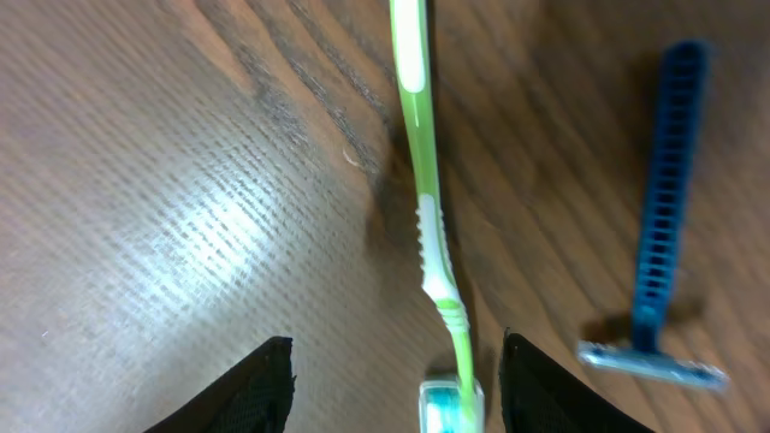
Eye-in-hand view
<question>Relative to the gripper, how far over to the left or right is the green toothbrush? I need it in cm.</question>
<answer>1 right</answer>
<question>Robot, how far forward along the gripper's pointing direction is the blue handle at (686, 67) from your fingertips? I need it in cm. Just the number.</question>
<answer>5</answer>
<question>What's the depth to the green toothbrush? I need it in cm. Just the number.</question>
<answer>12</answer>
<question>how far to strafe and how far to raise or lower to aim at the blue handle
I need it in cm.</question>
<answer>9 right and 6 up</answer>
